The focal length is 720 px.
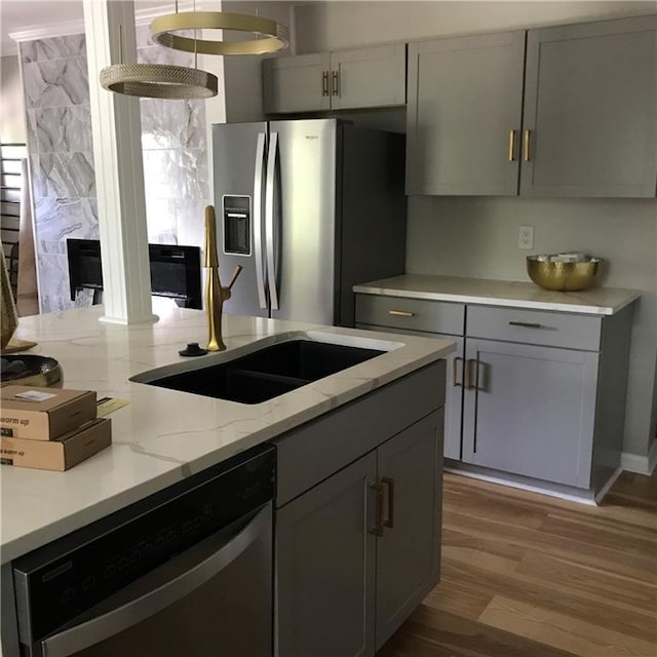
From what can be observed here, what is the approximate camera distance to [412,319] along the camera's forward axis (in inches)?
136

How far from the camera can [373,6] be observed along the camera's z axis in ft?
12.7

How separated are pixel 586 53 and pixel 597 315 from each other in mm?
1125

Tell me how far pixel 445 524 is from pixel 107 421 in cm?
203

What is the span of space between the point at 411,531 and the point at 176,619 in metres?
1.01

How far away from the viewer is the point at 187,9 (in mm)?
3906

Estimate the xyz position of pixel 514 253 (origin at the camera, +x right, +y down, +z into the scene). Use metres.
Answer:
(0.96, -0.39, 3.72)

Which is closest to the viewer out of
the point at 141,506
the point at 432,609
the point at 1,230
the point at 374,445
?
the point at 141,506

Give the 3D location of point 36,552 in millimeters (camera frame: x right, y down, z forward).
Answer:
(-416, 320, 1026)

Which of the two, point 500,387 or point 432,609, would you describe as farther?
point 500,387

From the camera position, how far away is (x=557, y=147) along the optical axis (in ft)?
10.5

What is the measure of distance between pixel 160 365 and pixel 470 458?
76.7 inches

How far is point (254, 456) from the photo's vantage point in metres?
1.44

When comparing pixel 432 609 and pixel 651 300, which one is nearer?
pixel 432 609

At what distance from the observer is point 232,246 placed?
3781 millimetres

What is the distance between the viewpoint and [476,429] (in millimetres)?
3389

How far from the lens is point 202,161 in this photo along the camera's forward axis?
4.07 meters

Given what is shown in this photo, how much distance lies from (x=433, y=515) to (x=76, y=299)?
334 cm

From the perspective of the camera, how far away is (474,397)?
3373mm

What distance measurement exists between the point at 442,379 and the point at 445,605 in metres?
0.83

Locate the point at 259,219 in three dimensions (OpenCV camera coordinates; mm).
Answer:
(-350, -552, 3635)

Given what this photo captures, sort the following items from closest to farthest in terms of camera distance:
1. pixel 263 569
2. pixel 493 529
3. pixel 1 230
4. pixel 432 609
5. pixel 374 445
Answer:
pixel 263 569 → pixel 374 445 → pixel 432 609 → pixel 493 529 → pixel 1 230

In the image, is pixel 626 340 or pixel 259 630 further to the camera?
pixel 626 340
